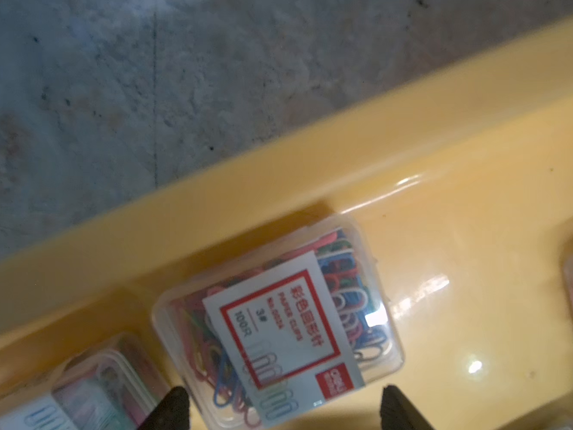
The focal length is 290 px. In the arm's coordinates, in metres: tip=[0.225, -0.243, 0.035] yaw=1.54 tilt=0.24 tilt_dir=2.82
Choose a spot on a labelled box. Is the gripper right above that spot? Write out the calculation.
Labelled box: pixel (279, 327)
Spot straight below the gripper: (284, 396)
Error right in the image ≈ -0.002 m
Error up in the image ≈ 0.024 m
Image right, in the arm's axes = (cos(yaw), sin(yaw)) = (cos(1.54), sin(1.54)) = (0.031, 1.000)
Image up, in the arm's axes = (-sin(yaw), cos(yaw)) = (-1.000, 0.031)
Move = error right × image right + error up × image up = -0.002 × (0.031, 1.000) + 0.024 × (-1.000, 0.031) = (-0.024, -0.001) m
New position = tip + move = (0.225, -0.243) + (-0.024, -0.001) = (0.201, -0.244) m
Distance to move = √((-0.024)² + (-0.001)²) = 0.024 m
Lined up (within 0.02 m)? 0.024 ≥ 0.02, so no
